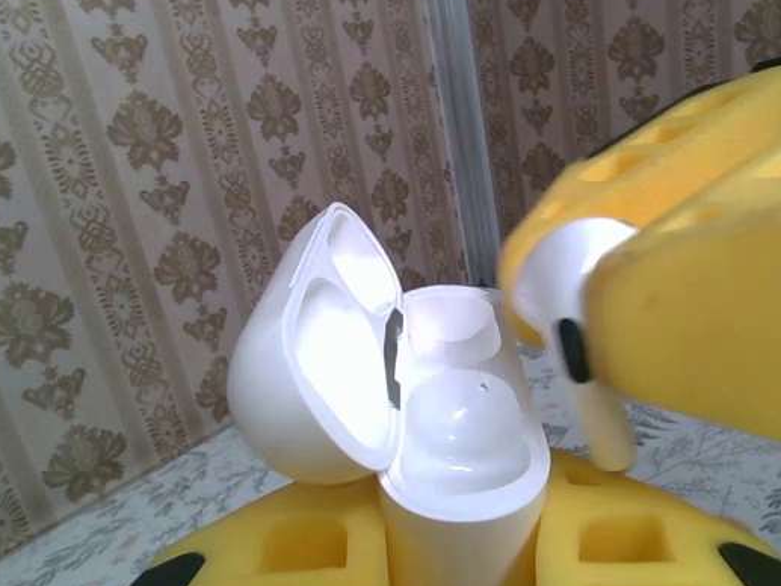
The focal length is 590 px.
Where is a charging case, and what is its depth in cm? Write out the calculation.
Position in the image: (449, 432)
Endpoints: (278, 267), (533, 540)
Size in pixels = √((533 − 278)² + (540 − 267)²) = 374 px
Actual size ≈ 4.6 cm
Depth = focal length × actual size / size in pixels = 590 × 4.6 / 374 = 7.3 cm
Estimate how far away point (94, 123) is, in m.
0.512
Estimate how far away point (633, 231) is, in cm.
7.1
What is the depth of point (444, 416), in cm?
7.8
